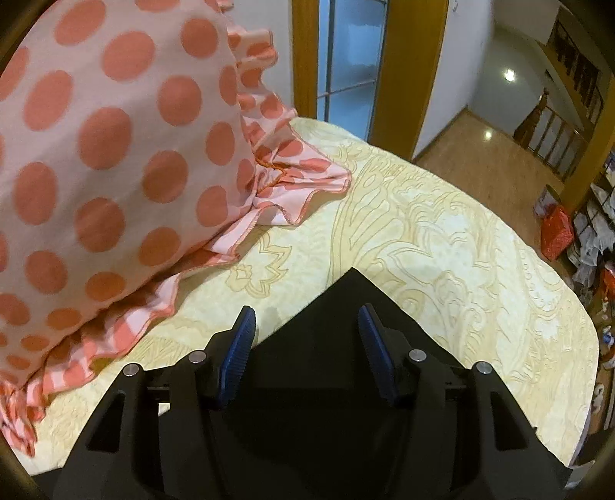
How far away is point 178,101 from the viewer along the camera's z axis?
9.4 centimetres

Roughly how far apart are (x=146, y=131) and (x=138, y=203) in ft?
0.12

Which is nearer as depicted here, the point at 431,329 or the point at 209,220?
the point at 431,329

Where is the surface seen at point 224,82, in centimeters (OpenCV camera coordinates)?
(-5.3, -10.8, 11.8)

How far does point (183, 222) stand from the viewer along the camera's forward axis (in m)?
0.13

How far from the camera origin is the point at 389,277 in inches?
5.49

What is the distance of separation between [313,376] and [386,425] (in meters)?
0.05

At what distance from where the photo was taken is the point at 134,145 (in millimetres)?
83

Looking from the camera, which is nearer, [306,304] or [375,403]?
[375,403]

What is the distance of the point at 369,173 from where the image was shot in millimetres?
193

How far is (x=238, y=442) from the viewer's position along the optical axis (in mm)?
84

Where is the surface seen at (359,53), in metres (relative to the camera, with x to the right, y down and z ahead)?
(0.242, -0.916, 0.798)

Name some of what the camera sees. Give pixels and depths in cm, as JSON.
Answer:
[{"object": "bed", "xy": [442, 215], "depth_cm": 17.0}]

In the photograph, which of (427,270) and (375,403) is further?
(427,270)

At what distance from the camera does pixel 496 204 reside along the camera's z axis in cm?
137.7

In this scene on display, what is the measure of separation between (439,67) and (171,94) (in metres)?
1.45

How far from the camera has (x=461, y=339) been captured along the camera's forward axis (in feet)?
0.38

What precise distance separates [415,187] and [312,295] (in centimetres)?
13.1
